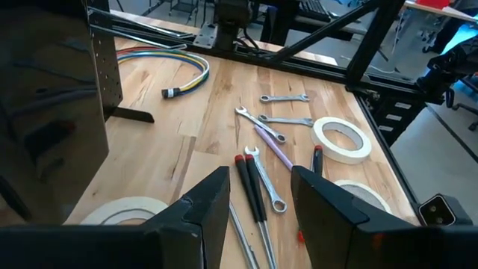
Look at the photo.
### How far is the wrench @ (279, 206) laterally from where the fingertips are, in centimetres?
4.3 centimetres to the right

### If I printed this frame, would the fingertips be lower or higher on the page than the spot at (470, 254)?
Higher

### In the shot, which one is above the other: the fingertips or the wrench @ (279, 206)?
The fingertips

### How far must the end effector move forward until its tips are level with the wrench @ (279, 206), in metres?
About 0.190 metres

